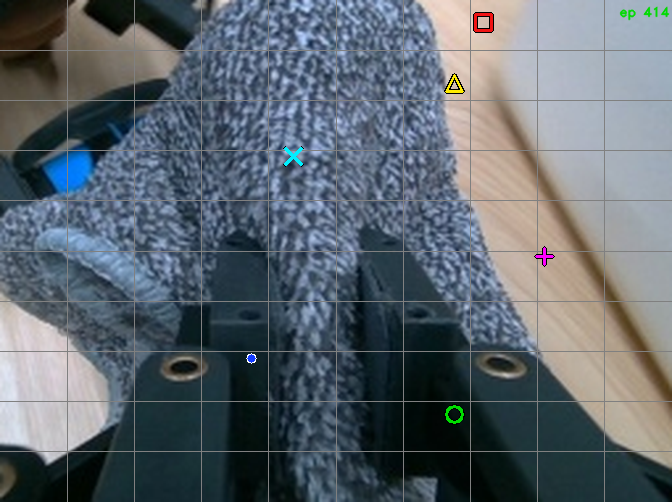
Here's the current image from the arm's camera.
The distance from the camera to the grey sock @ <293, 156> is 9.9cm.
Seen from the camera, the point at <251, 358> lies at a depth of 7.3cm.
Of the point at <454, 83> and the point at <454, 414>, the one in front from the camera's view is the point at <454, 414>.
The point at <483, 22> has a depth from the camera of 29.4cm.
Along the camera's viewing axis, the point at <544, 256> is 22.1cm out.
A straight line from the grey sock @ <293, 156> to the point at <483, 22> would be 23.2cm long.
